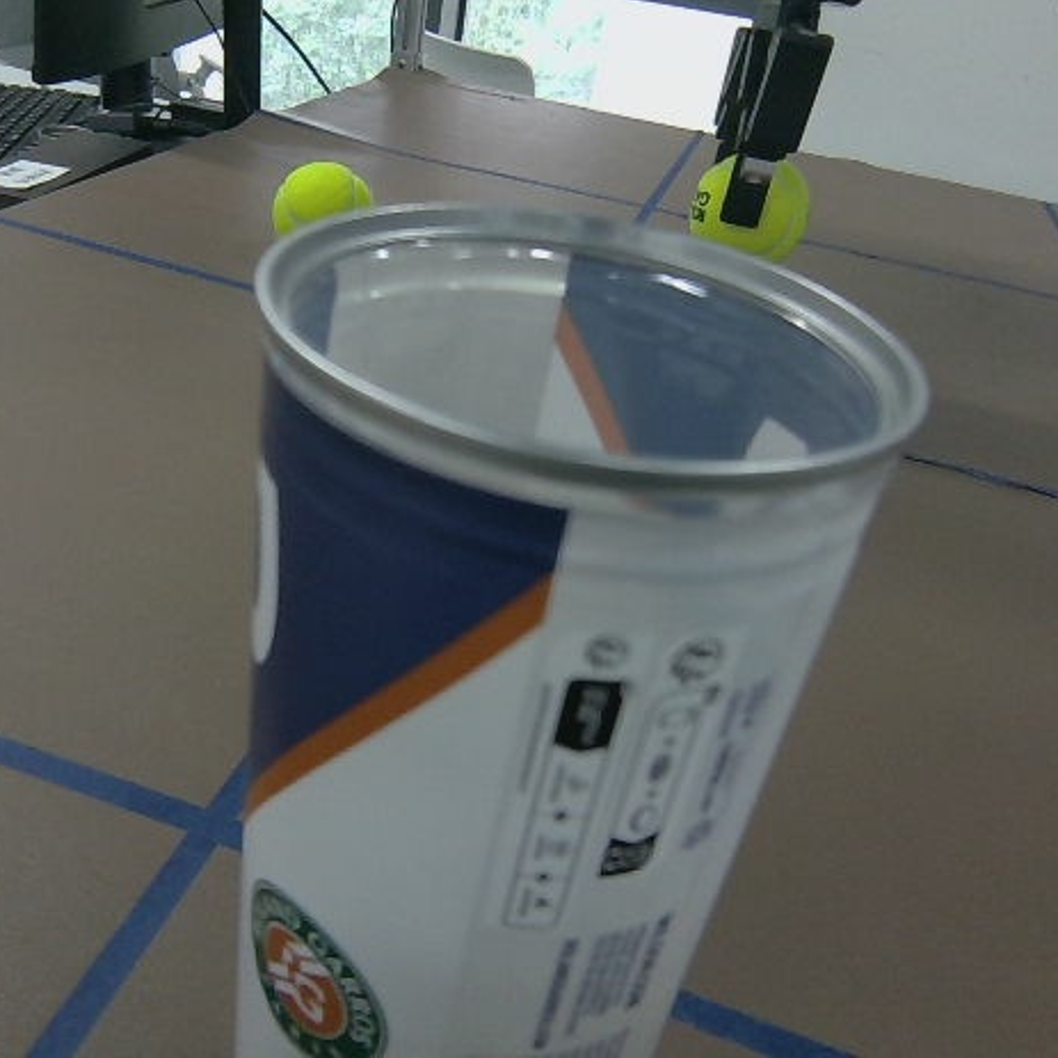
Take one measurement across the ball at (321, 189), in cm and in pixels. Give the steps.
Physical span ~ 6.2 cm
Endpoints: (272, 206), (359, 178)
Span in pixels = sqrt((359 - 272)**2 + (206 - 178)**2) = 91 px
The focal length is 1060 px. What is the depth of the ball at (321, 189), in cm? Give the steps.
Depth = focal length * physical span / span in pixels = 1060 * 6.2 / 91 = 72.2 cm
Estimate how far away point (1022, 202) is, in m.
1.198
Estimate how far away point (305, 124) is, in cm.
105.8
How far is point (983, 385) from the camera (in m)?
0.707
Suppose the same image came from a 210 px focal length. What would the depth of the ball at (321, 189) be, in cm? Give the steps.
Depth = focal length * physical span / span in pixels = 210 * 6.2 / 91 = 14.3 cm
